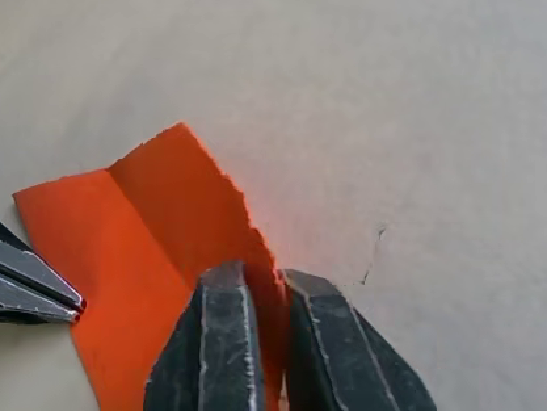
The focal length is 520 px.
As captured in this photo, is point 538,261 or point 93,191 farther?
point 93,191

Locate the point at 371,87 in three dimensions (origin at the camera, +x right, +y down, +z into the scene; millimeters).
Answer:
(27, -33, 146)

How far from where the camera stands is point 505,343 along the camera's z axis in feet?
0.33

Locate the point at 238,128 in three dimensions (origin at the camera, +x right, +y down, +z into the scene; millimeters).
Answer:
(-12, -25, 164)

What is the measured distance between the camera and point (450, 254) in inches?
4.48

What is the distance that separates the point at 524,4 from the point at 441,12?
0.02 m

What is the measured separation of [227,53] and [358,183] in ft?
0.26

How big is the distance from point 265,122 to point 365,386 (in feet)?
0.35

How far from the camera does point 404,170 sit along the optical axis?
0.422 ft

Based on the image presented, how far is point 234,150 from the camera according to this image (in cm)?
16.0

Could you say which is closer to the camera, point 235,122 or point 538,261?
point 538,261

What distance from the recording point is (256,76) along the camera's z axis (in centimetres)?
17.1

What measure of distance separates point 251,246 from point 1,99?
202mm

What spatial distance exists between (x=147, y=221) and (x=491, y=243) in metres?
0.10

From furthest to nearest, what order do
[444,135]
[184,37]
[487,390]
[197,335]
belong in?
[184,37] > [444,135] > [487,390] > [197,335]

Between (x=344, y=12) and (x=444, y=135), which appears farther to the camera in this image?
(x=344, y=12)

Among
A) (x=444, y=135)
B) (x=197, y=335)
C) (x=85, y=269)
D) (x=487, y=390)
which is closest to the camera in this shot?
(x=197, y=335)

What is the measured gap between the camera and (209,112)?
0.17 m

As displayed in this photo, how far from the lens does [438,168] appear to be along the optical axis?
0.409 ft

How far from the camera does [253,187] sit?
15.0 centimetres

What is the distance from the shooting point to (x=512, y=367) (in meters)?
0.10

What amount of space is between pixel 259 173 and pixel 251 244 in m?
0.04

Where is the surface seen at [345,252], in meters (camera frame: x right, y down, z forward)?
(0.017, 0.011, 0.126)
